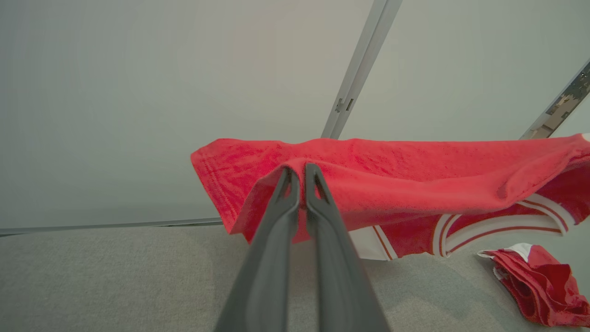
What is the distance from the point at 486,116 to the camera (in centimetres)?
76.1

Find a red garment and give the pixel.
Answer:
[415,170]

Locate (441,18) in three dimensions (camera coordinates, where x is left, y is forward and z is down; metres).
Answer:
(-0.334, 0.492, -0.317)

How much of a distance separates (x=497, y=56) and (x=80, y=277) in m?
0.980

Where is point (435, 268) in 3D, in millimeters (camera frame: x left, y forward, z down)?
(-233, 360, 179)

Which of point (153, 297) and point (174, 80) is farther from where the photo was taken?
point (174, 80)

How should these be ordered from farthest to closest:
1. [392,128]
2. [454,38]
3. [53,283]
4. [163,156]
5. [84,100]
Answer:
[392,128] → [454,38] → [163,156] → [84,100] → [53,283]

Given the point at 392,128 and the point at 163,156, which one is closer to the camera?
the point at 163,156

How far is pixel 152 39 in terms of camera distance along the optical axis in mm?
352

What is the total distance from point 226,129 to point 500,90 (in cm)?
85.7

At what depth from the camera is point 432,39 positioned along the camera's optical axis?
51.8 centimetres

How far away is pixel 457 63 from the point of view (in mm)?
583

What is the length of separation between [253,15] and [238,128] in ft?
0.719

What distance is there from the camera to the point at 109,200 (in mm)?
501

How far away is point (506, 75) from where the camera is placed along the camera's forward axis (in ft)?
2.178

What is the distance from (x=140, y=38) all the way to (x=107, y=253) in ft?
1.033

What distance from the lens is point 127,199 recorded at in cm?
51.5

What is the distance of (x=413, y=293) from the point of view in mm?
307
